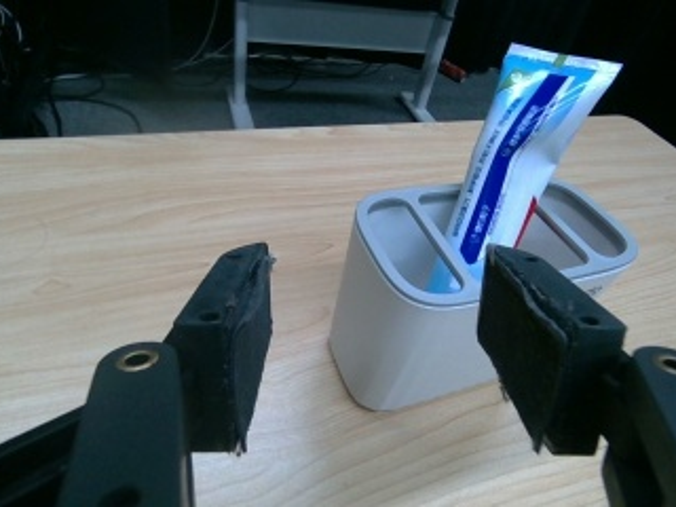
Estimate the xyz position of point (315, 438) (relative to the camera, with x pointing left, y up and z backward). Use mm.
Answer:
(13, -106, -262)

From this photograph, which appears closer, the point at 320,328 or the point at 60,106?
the point at 320,328

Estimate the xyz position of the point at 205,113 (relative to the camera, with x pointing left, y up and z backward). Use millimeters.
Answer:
(467, 496, -1611)

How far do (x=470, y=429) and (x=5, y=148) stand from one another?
426mm

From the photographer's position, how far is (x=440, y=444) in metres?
0.272

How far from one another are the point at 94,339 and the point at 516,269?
0.270m

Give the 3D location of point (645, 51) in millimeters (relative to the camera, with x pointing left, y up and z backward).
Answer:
(-851, 559, -1273)

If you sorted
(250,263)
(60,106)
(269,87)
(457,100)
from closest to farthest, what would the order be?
(250,263)
(60,106)
(269,87)
(457,100)

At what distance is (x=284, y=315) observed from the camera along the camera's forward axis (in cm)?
31.6

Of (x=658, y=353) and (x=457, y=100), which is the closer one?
(x=658, y=353)

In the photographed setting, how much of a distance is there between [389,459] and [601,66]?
234 mm

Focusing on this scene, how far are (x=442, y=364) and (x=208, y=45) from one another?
6.042 ft

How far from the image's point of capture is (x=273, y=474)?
0.244 metres

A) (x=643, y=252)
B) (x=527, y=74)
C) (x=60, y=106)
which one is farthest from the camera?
(x=60, y=106)

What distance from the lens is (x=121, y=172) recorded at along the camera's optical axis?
389 mm

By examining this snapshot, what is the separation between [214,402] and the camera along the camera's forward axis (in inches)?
2.87

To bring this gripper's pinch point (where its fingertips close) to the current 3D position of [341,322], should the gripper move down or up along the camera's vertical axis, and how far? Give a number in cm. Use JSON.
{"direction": "down", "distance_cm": 3.2}

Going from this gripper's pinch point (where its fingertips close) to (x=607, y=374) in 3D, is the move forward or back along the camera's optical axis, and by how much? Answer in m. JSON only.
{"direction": "back", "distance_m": 0.043}

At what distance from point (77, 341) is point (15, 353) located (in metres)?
0.032

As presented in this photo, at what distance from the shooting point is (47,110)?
1459 mm

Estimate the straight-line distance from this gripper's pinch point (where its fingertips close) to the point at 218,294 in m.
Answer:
0.045

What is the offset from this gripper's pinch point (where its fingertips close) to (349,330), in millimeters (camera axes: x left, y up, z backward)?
(2, -36, -144)

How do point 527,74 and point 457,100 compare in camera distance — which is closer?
point 527,74

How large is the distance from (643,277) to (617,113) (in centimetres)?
120.7

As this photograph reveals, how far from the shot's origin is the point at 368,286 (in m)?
0.220

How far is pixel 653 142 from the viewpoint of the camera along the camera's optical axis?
0.604m

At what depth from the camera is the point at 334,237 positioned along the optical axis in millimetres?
379
